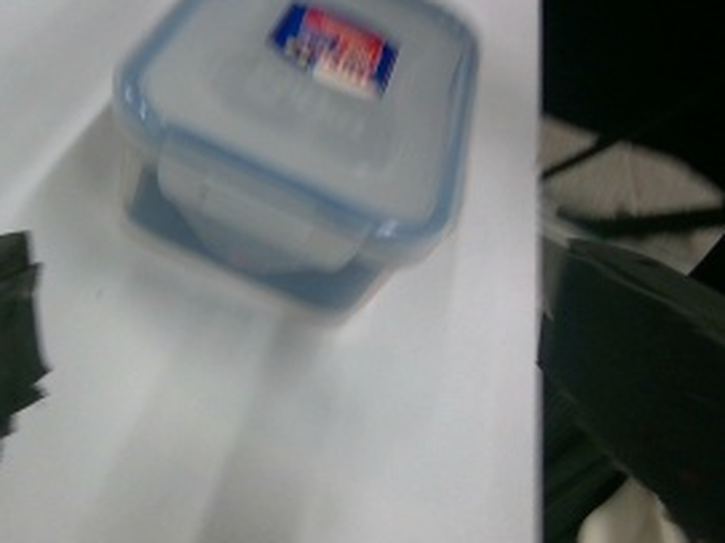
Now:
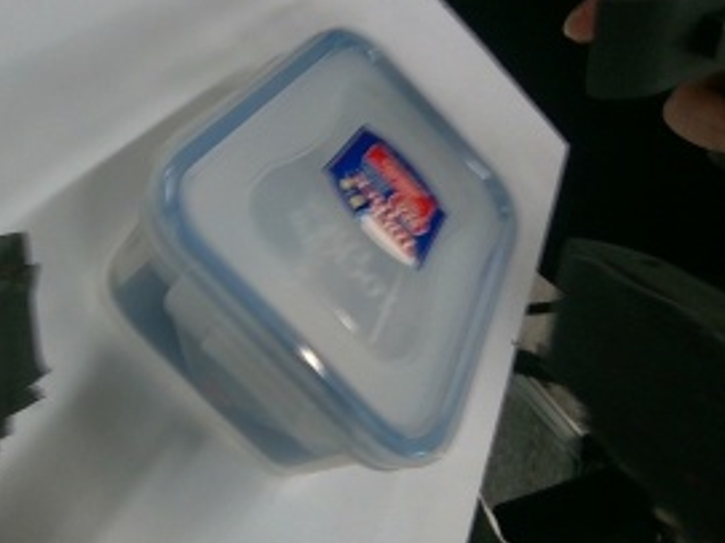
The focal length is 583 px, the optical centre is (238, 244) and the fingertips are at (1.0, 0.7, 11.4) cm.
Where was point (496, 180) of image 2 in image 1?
[439, 10]
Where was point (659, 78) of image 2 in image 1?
out of view
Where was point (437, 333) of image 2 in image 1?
[416, 140]
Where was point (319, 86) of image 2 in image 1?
out of view
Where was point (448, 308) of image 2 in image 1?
[421, 119]
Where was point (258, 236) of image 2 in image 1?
[221, 107]
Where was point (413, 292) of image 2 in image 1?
[382, 114]
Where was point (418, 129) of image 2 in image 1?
out of view
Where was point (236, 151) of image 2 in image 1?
[180, 49]
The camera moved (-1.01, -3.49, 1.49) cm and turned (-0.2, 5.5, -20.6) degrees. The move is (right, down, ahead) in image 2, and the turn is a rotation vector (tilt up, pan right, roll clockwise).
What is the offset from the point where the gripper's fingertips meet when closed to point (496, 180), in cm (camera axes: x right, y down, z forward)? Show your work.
In image 1: (439, 10)
Lens distortion: small
Without the rotation = (439, 10) rotated by (0.2, -5.5, 20.6) degrees = (446, 89)
Parallax in y = 89 − 180 = -91 px
Pixels from centre = 89 − 244 = -155 px
Depth = (focal length × move down − pixels from centre × move ahead) / parallax = (583 × (-3.49) − (-155) × 1.49) / (-91) = (-2034.67 − (-230.95)) / (-91) = -1803.72 / (-91) = 19.8 cm
Right of the camera = (x − centre x) × depth / focal length = (496 − 238) × 19.8 / 583 = 8.8 cm
Down from the camera = (y − centre y) × depth / focal length = (180 − 244) × 19.8 / 583 = -2.2 cm
From the fingertips = (right, down, depth) − fingertips = (8.8, -2.2, 19.8) − (1.0, 0.7, 11.4) = (7.8, -2.9, 8.4) cm
Between the fingers? no
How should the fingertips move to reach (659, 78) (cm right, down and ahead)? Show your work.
In image 1: out of view, so can't triangulate
Depth ≈ 13.0 cm
Right of the camera = (x − centre x) × depth / focal length = (659 − 238) × 13.0 / 583 = 9.4 cm
Down from the camera = (y − centre y) × depth / focal length = (78 − 244) × 13.0 / 583 = -3.7 cm
From the fingertips = (right, down, depth) − fingertips = (9.4, -3.7, 13.0) − (1.0, 0.7, 11.4) = (8.4, -4.4, 1.6) cm
Between the fingers? no
